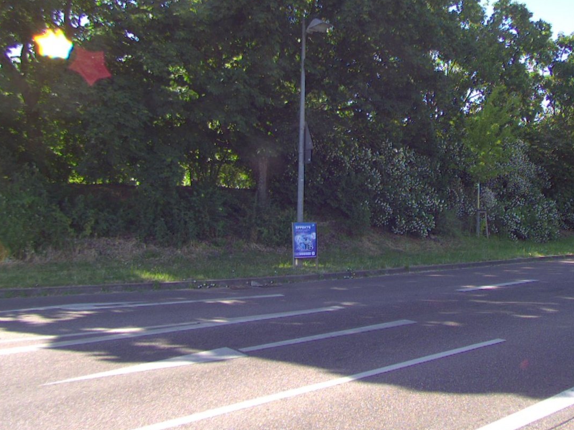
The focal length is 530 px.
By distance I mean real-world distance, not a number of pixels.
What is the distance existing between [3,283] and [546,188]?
29.9 m

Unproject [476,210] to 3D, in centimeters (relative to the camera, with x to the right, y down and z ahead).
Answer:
(822, -18, 2251)

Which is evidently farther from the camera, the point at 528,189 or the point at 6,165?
the point at 528,189

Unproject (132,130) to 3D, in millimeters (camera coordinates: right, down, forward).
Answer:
(-3669, -1936, 12800)

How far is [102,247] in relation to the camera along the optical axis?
1362cm

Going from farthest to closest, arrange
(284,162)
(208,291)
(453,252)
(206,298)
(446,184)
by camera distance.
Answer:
(446,184), (284,162), (453,252), (208,291), (206,298)

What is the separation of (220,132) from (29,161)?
5652 mm

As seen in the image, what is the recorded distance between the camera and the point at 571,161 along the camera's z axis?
28857mm

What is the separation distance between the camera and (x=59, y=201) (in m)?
15.2

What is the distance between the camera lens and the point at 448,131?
25086mm

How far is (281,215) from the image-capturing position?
1651 cm

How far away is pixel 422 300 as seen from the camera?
9310mm

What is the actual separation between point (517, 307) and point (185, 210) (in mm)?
9476

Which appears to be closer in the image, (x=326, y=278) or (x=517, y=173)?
(x=326, y=278)

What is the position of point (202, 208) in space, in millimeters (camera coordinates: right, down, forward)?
(-2386, -175, 15207)

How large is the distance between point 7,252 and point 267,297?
6481mm

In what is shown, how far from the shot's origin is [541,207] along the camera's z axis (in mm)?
24340

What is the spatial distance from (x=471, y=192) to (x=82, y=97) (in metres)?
18.9

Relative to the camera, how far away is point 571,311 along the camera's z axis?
8.21 metres

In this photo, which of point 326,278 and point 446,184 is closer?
point 326,278

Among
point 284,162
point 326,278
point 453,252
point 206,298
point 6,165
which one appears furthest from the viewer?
point 284,162

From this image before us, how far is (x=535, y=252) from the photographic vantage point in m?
18.8

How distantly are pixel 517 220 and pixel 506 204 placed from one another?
6.36 feet
